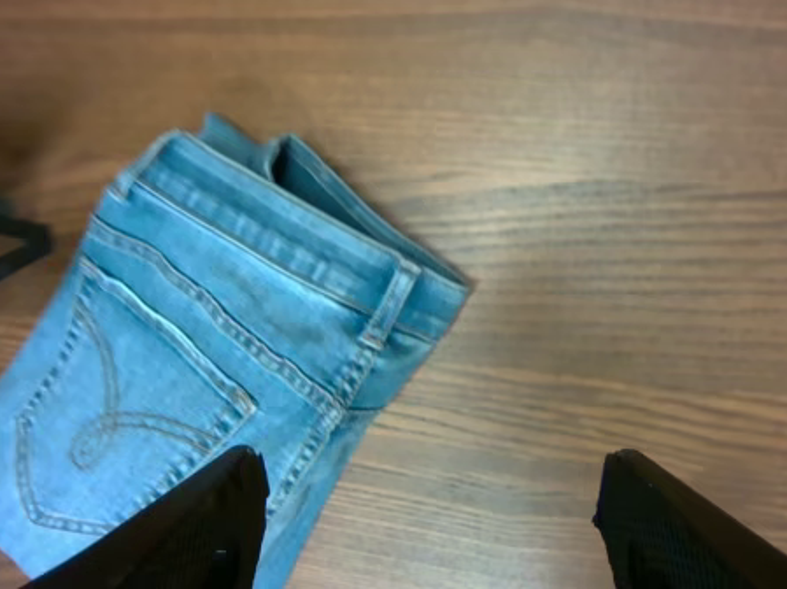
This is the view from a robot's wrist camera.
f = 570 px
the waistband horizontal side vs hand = Left
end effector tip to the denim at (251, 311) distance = 28.1cm
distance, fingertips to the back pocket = 34.5cm
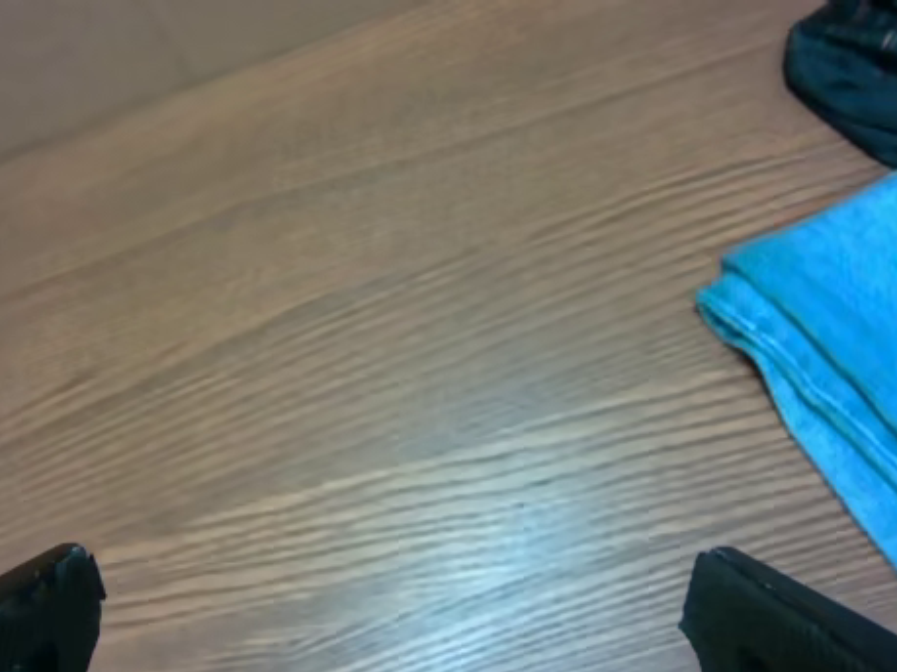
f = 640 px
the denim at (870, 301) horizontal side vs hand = Right
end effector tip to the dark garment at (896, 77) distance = 44.3cm
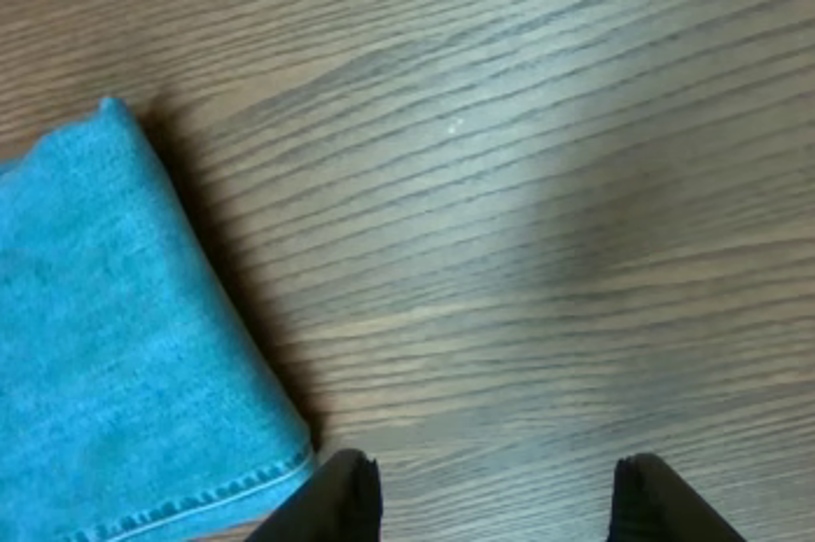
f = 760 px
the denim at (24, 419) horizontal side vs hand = Left
